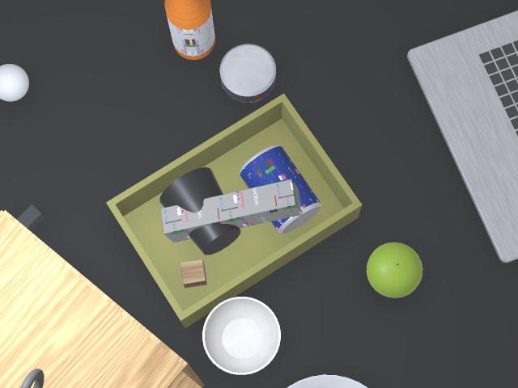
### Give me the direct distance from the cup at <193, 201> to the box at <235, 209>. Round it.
6 cm

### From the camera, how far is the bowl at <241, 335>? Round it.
144 cm

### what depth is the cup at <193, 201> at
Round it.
141 cm

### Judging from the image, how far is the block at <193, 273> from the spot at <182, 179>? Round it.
14 cm

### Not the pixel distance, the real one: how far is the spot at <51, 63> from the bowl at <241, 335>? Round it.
52 cm

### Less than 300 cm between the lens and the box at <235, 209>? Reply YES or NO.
YES

